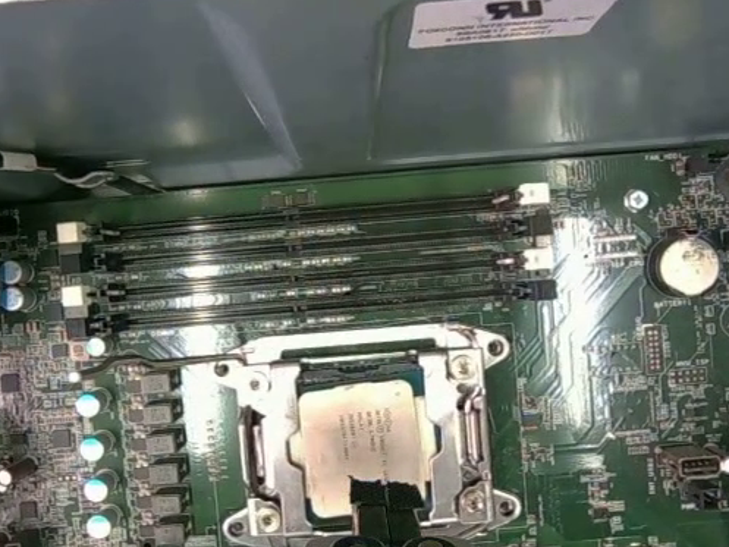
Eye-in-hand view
How far is the cpu at (354, 431) from me, looking through this camera? No need to be exact.
8 inches
Work out how far the surface at (182, 294) is from the camera's viewpoint. No need to be exact.
8 inches
Need depth of the case wall at (323, 72) from the camera. No need to be exact.
4 inches
Length of the straight line joining the case wall at (323, 72) and the surface at (182, 294)? No need to be exact.
5 inches
What is the true 3D distance from the cpu at (354, 431) to the surface at (232, 166)? No need to be exact.
4 inches
Estimate depth: the surface at (603, 129). No need to be exact.
7 inches
